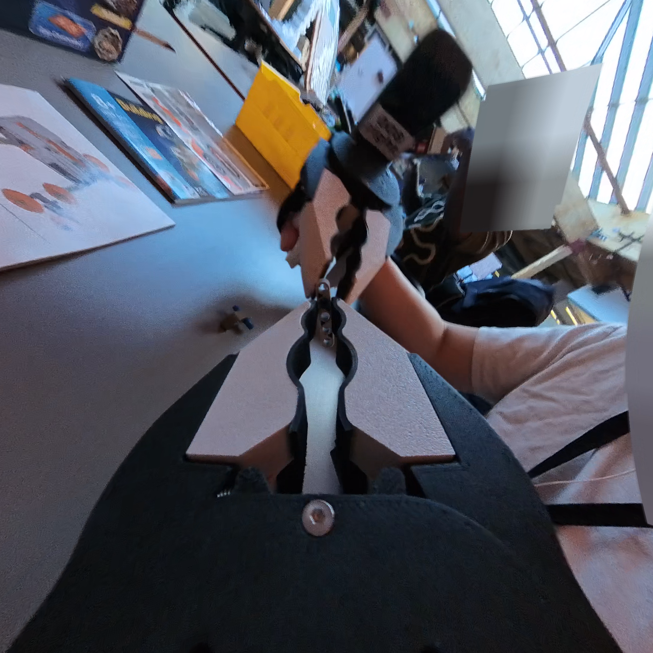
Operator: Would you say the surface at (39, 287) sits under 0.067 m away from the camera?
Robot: no
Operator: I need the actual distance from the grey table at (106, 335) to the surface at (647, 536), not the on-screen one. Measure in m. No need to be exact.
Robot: 0.39
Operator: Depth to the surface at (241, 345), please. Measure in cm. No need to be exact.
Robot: 22
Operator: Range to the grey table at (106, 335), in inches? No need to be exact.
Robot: 6
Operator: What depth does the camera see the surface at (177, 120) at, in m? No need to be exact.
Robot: 0.34
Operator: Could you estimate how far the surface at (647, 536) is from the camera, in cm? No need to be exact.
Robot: 20
